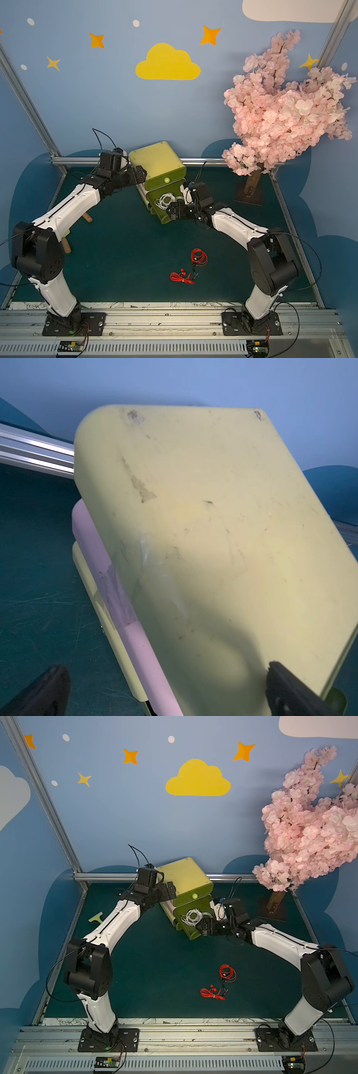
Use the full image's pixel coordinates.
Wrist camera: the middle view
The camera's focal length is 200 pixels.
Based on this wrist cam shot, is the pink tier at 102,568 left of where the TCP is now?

yes

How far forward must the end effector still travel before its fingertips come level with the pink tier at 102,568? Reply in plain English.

The axial distance from the jaws to the pink tier at 102,568 is 0.082 m.

